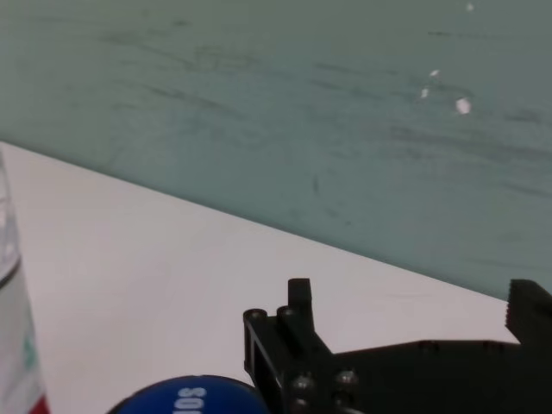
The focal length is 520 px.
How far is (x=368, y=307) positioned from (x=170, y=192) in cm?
26.5

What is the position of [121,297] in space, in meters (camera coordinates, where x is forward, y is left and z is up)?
(0.348, 0.108, -0.056)

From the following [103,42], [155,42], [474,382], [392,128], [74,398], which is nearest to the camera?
[474,382]

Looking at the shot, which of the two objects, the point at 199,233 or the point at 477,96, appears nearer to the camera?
the point at 477,96

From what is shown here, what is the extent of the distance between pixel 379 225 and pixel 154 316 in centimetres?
17.6

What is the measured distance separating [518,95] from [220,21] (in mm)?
234

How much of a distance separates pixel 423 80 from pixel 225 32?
17.0 cm

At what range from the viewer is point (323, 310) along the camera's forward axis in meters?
0.34

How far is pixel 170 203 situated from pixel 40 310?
0.19 metres

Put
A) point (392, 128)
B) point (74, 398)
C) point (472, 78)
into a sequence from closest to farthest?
point (74, 398)
point (472, 78)
point (392, 128)

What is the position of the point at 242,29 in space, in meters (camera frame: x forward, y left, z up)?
(0.410, 0.032, 0.144)

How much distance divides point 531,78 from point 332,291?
17.9 cm

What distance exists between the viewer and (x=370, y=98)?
0.36 metres

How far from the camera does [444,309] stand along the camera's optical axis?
0.34 m

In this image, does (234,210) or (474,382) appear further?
(234,210)

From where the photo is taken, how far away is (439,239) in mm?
368

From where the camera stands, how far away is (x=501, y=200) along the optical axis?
0.33 metres

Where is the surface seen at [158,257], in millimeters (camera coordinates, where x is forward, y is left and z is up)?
(400, 96, -33)

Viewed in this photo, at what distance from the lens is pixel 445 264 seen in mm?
372

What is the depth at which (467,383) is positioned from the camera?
0.11 metres

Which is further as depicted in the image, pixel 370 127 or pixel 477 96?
pixel 370 127

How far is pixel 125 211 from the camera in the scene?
0.48 meters

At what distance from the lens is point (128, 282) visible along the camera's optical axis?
36.7 centimetres
